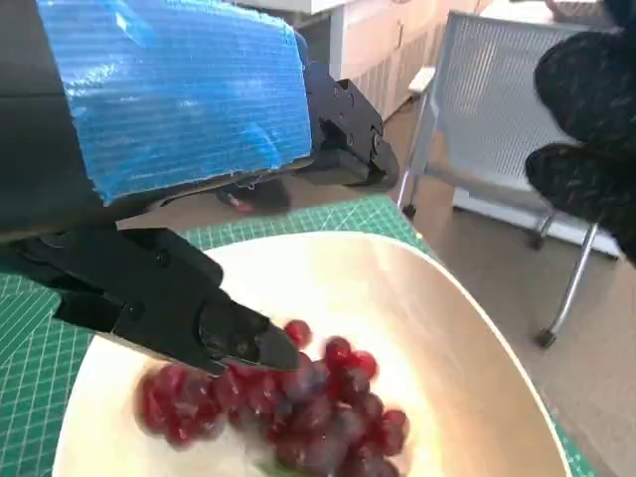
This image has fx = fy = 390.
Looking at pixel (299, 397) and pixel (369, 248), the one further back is pixel (369, 248).
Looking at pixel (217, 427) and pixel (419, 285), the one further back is pixel (419, 285).
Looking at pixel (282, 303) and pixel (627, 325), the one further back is pixel (627, 325).
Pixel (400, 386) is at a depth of 257 millimeters.
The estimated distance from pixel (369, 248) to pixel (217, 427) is 152 millimeters.
